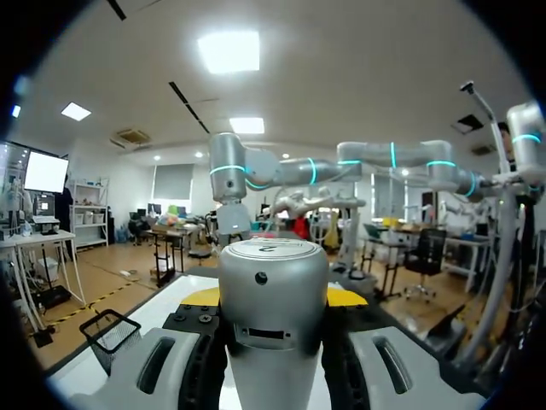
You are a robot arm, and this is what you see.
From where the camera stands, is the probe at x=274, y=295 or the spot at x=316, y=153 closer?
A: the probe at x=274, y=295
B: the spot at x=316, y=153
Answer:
A
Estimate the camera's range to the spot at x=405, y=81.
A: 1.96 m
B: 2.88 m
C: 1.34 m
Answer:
C
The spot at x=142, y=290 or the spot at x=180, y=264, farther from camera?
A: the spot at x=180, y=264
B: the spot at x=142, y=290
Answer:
A
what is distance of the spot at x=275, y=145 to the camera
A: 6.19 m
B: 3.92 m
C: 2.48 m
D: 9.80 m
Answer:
B
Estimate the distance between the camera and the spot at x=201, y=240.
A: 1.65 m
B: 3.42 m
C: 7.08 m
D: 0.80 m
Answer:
B
